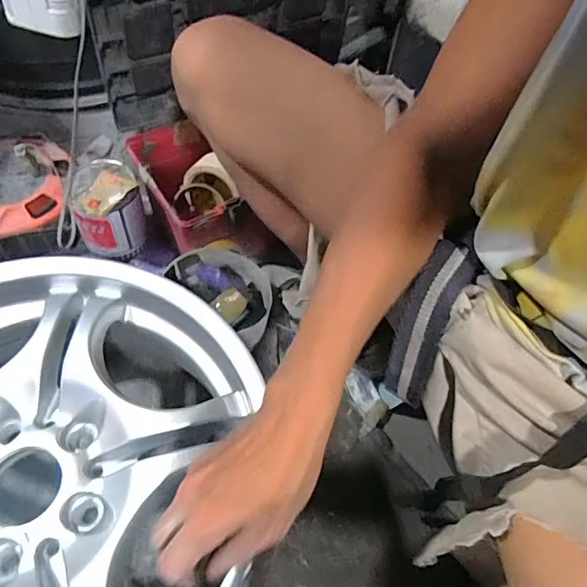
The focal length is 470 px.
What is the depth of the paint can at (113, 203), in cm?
72.0
